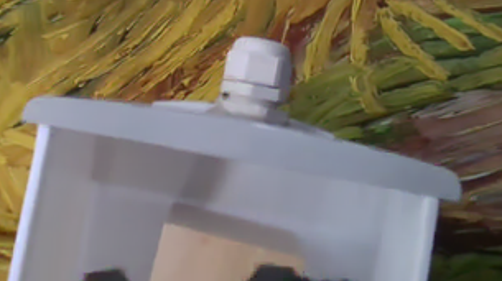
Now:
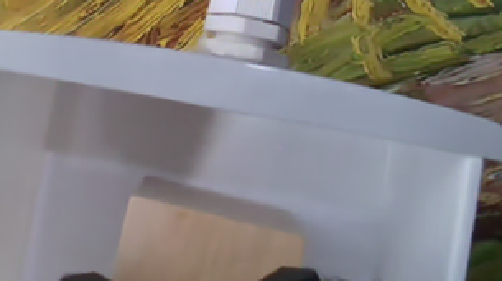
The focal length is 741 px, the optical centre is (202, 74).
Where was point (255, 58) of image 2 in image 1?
[261, 115]
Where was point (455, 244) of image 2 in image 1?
[415, 265]
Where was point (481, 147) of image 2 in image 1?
[436, 189]
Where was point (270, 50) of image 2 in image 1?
[273, 108]
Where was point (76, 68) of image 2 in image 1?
[120, 128]
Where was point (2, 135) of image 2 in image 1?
[59, 176]
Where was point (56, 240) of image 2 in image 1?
[100, 256]
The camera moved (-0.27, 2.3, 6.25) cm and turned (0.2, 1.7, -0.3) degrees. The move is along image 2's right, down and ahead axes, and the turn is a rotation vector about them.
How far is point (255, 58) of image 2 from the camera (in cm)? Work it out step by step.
Same point in image 1: (261, 115)
Lens distortion: small
Without the rotation = (261, 115) rotated by (-0.2, -1.7, 0.3) degrees = (239, 118)
Disparity in y = 118 - 58 = 60 px
Pixels from centre = 118 - 74 = 44 px
Depth = (focal length * move down - pixels from centre * move ahead) / disparity = (741 * 2.3 - 44 * 6.25) / 60 = (1704.3 - 275) / 60 = 1429.3 / 60 = 23.8 cm
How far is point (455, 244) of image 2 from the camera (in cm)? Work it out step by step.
Same point in image 1: (415, 265)
Lens distortion: small
Without the rotation = (415, 265) rotated by (-0.2, -1.7, 0.3) degrees = (391, 267)
Disparity in x = 391 - 455 = -64 px
Pixels from centre = 391 - 202 = 189 px
Depth = (focal length * move right - pixels from centre * move ahead) / disparity = (741 * (-0.27) - 189 * 6.25) / (-64) = (-200.07 - 1181.25) / (-64) = -1381.32 / (-64) = 21.6 cm
